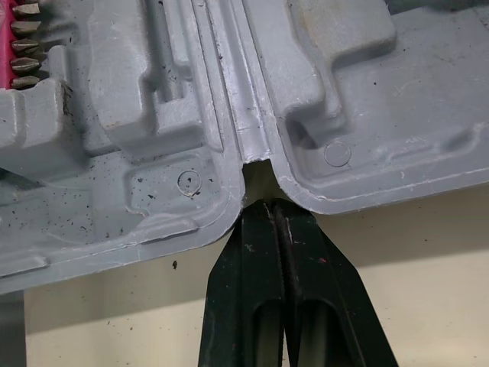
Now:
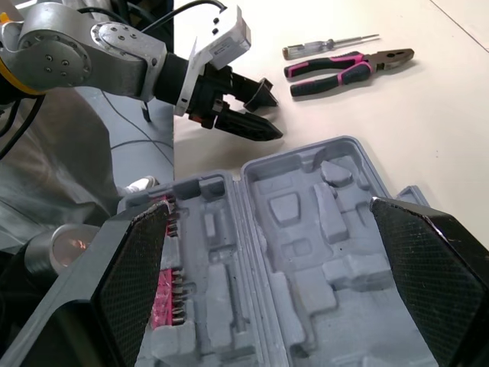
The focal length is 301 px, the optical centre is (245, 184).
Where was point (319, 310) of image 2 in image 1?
[355, 49]
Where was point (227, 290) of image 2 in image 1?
[138, 14]
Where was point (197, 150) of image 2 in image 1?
out of view
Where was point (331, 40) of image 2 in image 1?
out of view
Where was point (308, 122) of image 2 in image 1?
out of view
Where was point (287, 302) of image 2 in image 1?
[282, 28]
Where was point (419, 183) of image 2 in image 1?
out of view
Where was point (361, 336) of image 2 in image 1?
[445, 102]
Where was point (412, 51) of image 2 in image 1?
out of view
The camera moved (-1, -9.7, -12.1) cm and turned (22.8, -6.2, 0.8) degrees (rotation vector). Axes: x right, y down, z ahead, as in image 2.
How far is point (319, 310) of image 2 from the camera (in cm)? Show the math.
Same point in image 1: (355, 49)
Lens distortion: small
Without the rotation = (355, 49) rotated by (-22.8, 6.2, -0.8) degrees = (381, 173)
Shift in y = 173 - 310 = -137 px
Pixels from centre = 173 - 184 = -11 px
Depth = (focal length · move down - pixels from centre · move ahead) / shift = (301 · (-9.7) - (-11) · (-12.1)) / (-137) = (-2919.7 - 133.1) / (-137) = -3052.8 / (-137) = 22.3 cm
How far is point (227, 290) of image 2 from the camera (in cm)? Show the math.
Same point in image 1: (138, 14)
Lens distortion: small
Without the rotation = (138, 14) rotated by (-22.8, 6.2, -0.8) degrees = (183, 153)
Shift in y = 153 - 290 = -137 px
Pixels from centre = 153 - 184 = -31 px
Depth = (focal length · move down - pixels from centre · move ahead) / shift = (301 · (-9.7) - (-31) · (-12.1)) / (-137) = (-2919.7 - 375.1) / (-137) = -3294.8 / (-137) = 24.0 cm
